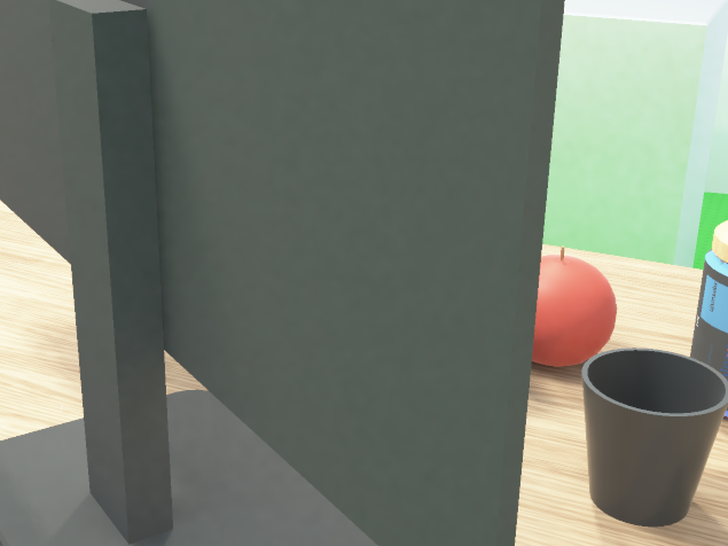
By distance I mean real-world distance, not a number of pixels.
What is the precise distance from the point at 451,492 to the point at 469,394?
0.039 metres

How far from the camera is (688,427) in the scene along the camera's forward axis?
0.561m

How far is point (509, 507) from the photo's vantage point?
0.326 m

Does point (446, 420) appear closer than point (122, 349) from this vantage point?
Yes

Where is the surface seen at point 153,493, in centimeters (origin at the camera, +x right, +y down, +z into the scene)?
(-10.8, 11.4, 54.9)

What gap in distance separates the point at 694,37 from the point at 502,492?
1.846 meters

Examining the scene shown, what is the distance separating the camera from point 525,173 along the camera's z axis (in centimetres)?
28.4

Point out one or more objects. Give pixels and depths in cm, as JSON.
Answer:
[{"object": "cup", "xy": [647, 445], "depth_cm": 56.9}]

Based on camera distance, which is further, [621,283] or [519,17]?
[621,283]

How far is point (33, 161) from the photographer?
65.0 centimetres

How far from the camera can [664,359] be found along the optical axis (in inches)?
24.61

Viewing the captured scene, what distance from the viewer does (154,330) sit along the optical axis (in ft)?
1.698

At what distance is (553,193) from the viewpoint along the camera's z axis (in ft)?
7.267

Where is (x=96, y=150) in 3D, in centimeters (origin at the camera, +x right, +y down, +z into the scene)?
(-12.0, -5.5, 47.6)

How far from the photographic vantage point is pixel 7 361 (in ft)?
2.481

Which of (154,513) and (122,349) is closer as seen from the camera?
(122,349)

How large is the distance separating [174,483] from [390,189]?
0.324 metres

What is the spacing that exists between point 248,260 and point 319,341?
0.056 meters
